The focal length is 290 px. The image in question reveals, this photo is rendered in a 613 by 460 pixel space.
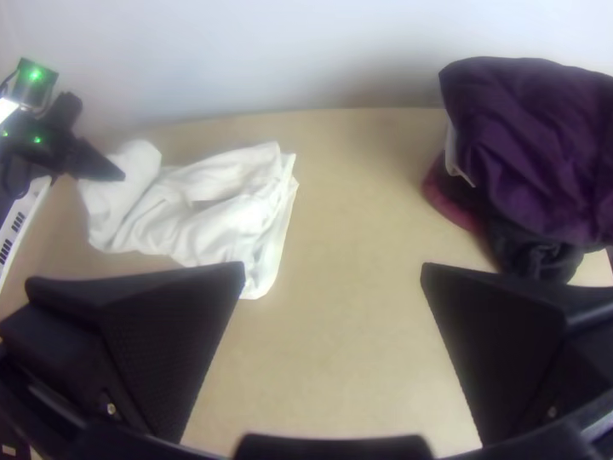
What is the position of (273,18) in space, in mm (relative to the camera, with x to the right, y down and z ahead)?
(-73, -397, 448)

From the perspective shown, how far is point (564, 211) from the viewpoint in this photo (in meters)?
0.196

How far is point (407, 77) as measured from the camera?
0.513 metres

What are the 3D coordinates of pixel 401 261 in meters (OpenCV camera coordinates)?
(0.103, 0.036, 0.308)

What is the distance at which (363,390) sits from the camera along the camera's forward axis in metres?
0.245

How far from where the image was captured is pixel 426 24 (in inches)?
15.86

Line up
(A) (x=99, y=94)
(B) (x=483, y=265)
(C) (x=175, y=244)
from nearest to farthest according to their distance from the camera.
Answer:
1. (B) (x=483, y=265)
2. (C) (x=175, y=244)
3. (A) (x=99, y=94)

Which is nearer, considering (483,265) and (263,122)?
(483,265)

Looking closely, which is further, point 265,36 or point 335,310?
point 265,36

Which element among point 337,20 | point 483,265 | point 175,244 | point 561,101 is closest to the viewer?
point 561,101

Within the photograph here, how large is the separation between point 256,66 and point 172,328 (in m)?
0.616

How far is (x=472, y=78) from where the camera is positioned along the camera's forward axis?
24.5 centimetres

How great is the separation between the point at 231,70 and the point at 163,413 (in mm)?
659

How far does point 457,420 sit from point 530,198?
0.732 feet

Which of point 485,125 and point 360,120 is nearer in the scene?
point 485,125

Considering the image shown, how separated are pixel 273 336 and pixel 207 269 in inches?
9.03

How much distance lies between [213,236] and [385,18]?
466mm

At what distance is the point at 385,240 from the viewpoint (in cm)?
32.7

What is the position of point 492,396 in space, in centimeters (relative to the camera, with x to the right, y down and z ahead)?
(4.8, 4.7, 5.8)

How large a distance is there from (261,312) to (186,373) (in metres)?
0.246

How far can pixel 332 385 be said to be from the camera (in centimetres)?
25.4

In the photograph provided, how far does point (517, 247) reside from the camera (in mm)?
249

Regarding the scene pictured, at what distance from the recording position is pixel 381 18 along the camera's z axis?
0.414 m
